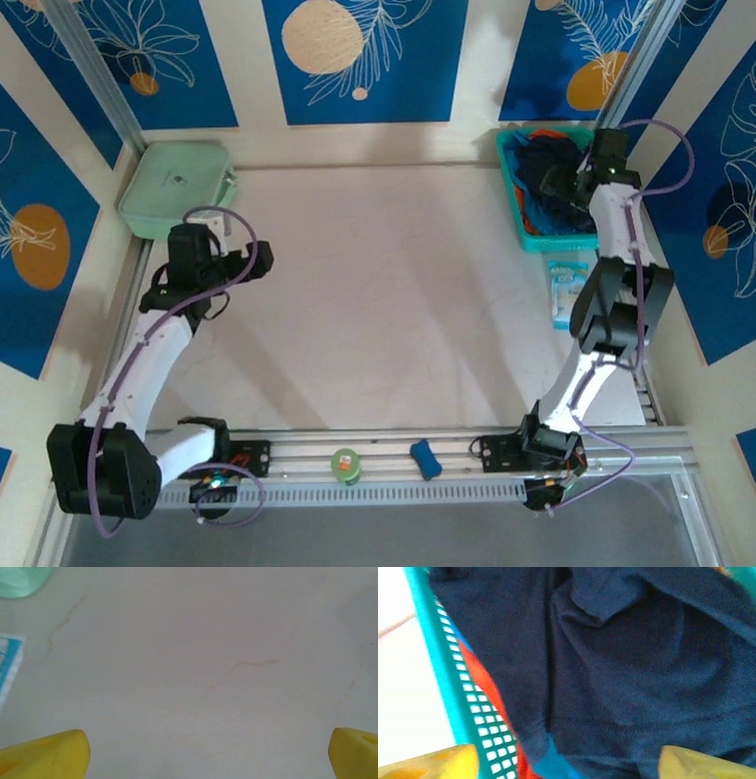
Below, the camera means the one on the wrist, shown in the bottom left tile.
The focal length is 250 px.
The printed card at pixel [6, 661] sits 10.1 in from the gripper's fingertips.
